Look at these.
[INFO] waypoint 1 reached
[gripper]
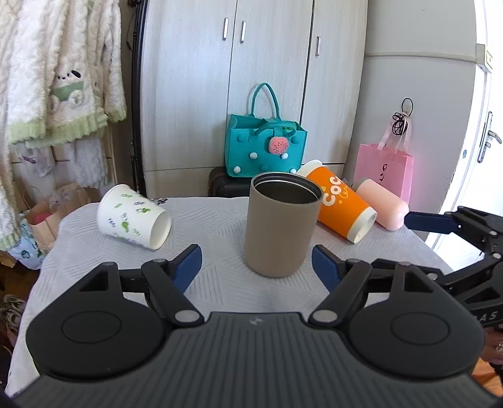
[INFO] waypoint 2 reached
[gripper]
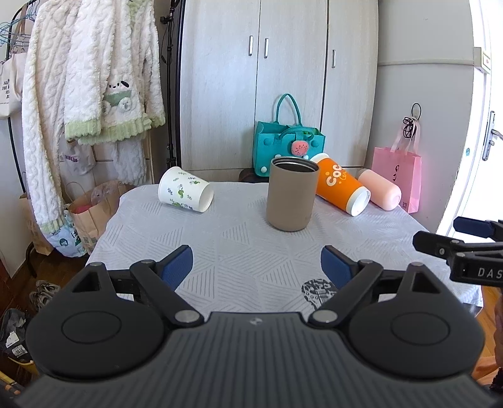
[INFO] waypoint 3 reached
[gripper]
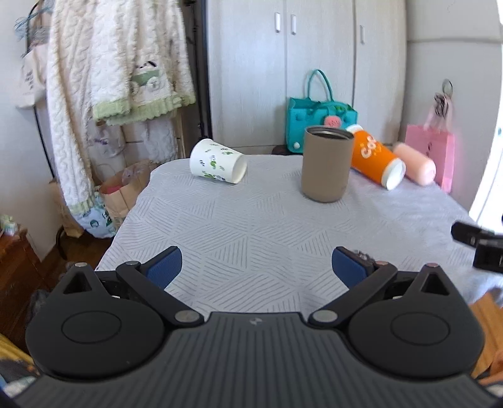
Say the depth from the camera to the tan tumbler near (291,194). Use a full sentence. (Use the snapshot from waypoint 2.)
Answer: In camera coordinates, the tan tumbler near (291,194) has a depth of 33.4 cm.
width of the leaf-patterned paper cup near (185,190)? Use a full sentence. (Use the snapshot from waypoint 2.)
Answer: To fit around the leaf-patterned paper cup near (185,190), the fingers should spread 6.0 cm.
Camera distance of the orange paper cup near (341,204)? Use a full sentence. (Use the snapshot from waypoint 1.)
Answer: The depth of the orange paper cup near (341,204) is 32.3 cm.
